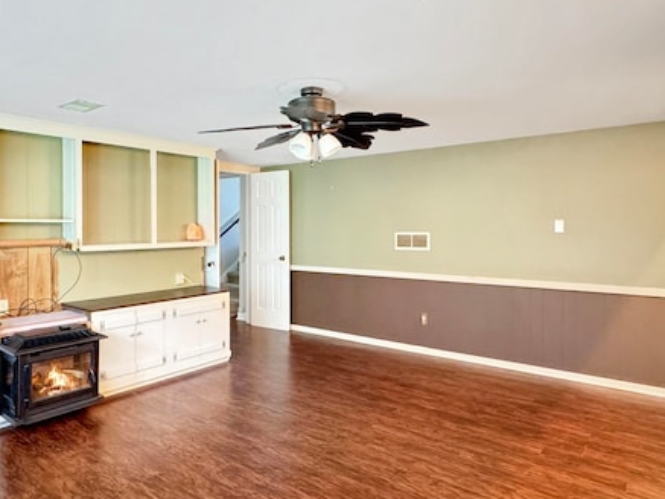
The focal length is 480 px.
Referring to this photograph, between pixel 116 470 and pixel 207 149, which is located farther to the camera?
pixel 207 149

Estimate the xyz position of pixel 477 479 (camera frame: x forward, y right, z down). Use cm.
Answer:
(309, 84, 137)

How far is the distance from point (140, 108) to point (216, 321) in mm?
2516

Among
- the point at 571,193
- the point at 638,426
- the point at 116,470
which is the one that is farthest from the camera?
the point at 571,193

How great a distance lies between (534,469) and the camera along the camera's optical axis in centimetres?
325

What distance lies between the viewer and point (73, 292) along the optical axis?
14.4ft

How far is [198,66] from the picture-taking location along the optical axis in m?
2.70

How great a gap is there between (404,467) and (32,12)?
10.6 feet

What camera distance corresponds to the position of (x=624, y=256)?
4.82 meters

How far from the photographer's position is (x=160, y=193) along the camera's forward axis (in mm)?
5254

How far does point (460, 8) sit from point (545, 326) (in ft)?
12.8

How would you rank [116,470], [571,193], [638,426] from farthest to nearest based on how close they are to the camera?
[571,193]
[638,426]
[116,470]

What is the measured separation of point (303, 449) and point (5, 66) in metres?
3.07

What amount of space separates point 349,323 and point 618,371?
2.90m

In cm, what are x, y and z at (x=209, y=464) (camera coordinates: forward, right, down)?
(311, -80, 138)

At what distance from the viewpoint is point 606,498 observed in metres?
2.96

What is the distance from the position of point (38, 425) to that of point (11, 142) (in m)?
2.35

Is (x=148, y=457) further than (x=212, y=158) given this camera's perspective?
No

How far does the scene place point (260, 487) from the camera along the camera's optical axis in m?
2.88

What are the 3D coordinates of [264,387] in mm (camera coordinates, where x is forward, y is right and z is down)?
(4580, -664, 1288)

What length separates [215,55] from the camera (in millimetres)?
2543

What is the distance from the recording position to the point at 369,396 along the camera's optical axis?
4.43m

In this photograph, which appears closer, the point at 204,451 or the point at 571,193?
the point at 204,451
